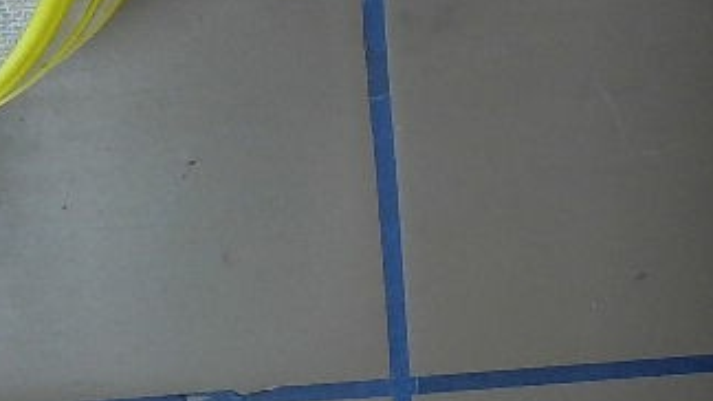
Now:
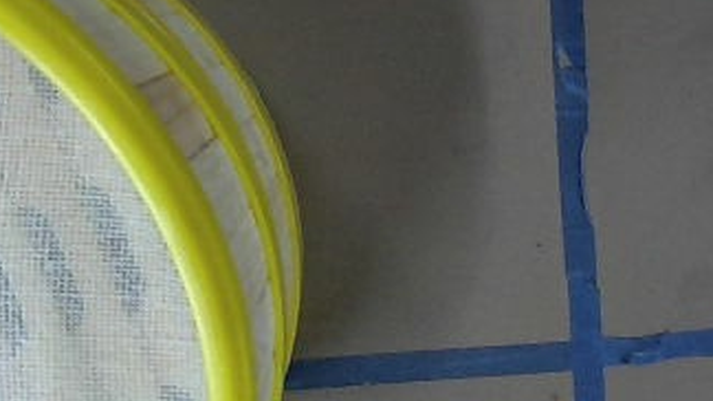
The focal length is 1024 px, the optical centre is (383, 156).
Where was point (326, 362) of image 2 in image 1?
out of view
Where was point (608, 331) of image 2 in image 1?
out of view
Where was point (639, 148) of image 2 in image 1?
out of view
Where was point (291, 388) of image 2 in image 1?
out of view
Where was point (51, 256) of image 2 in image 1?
out of view
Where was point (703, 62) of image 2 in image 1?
out of view
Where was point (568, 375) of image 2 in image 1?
out of view
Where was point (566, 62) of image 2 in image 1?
out of view
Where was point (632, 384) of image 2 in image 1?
out of view
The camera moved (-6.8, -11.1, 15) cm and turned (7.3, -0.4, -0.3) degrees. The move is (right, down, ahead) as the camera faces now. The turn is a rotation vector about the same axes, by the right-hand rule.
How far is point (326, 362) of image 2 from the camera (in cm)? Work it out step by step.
Same point in image 1: out of view, so can't triangulate
Estimated depth ≈ 32.3 cm
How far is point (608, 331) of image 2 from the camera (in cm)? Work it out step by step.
Same point in image 1: out of view, so can't triangulate
Estimated depth ≈ 32.1 cm
